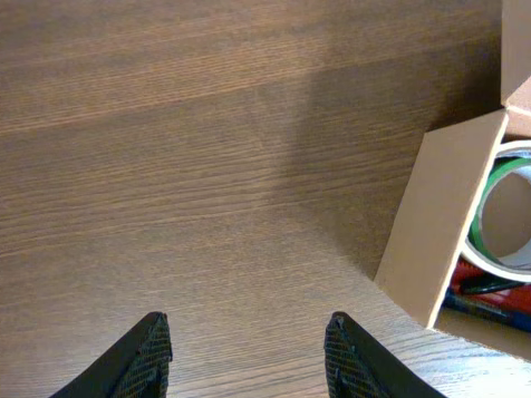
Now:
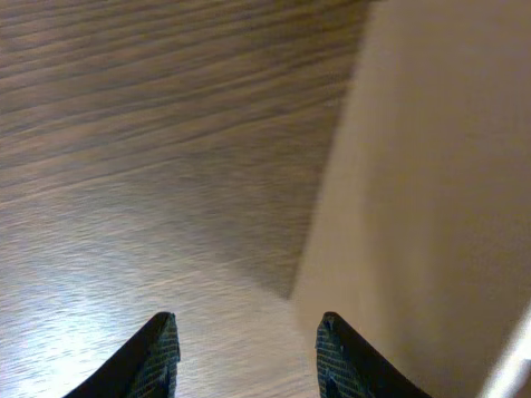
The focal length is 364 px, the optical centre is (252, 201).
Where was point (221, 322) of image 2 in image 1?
[335, 294]
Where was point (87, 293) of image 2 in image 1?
[267, 264]
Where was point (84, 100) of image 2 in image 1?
[289, 167]
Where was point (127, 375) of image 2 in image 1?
on the gripper
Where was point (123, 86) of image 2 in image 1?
[307, 163]
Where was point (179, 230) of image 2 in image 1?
[320, 234]
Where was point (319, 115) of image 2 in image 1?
[395, 183]
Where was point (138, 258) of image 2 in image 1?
[297, 247]
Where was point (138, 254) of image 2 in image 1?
[298, 245]
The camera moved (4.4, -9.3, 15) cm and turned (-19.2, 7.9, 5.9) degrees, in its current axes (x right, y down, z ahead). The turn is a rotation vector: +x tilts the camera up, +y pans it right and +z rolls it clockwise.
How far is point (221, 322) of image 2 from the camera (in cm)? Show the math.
In image 1: (335, 294)
Lens distortion: small
With the camera's turn undone = (335, 294) rotated by (19.2, -7.9, -5.9) degrees = (284, 163)
Parallax in y = 163 - 322 = -159 px
Pixels from centre = 163 - 201 = -38 px
Depth = (focal length * move down - pixels from centre * move ahead) / parallax = (364 * (-9.3) - (-38) * 15) / (-159) = (-3385.2 - (-570)) / (-159) = -2815.2 / (-159) = 17.7 cm
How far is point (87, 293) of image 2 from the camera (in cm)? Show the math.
In image 1: (267, 264)
Lens distortion: small
With the camera's turn undone = (267, 264) rotated by (19.2, -7.9, -5.9) degrees = (216, 142)
Parallax in y = 142 - 293 = -151 px
Pixels from centre = 142 - 201 = -59 px
Depth = (focal length * move down - pixels from centre * move ahead) / parallax = (364 * (-9.3) - (-59) * 15) / (-151) = (-3385.2 - (-885)) / (-151) = -2500.2 / (-151) = 16.6 cm
